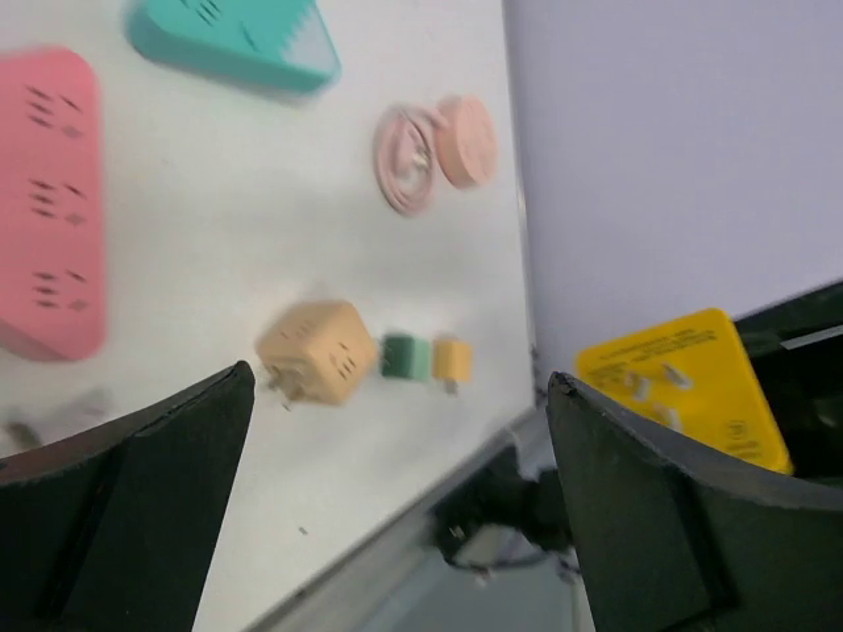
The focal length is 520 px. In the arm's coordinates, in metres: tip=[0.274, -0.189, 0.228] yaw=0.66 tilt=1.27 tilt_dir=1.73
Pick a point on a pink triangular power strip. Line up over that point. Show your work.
Pink triangular power strip: at (50, 170)
Going straight down, the gripper lands at: (63, 373)
Gap right in the picture ~ -0.028 m
Gap up in the picture ~ 0.094 m
Picture right, in the arm's axes = (cos(yaw), sin(yaw)) = (cos(0.66), sin(0.66)) = (0.790, 0.613)
Picture up, in the arm's axes = (-sin(yaw), cos(yaw)) = (-0.613, 0.790)
Move = gap right * picture right + gap up * picture up = -0.028 * (0.790, 0.613) + 0.094 * (-0.613, 0.790) = (-0.080, 0.057) m
New position = tip + move = (0.274, -0.189) + (-0.080, 0.057) = (0.194, -0.132) m
Distance to move = sqrt((-0.080)**2 + 0.057**2) = 0.098 m
Lined up to begin with (within 0.02 m)? 0.098 >= 0.02, so no
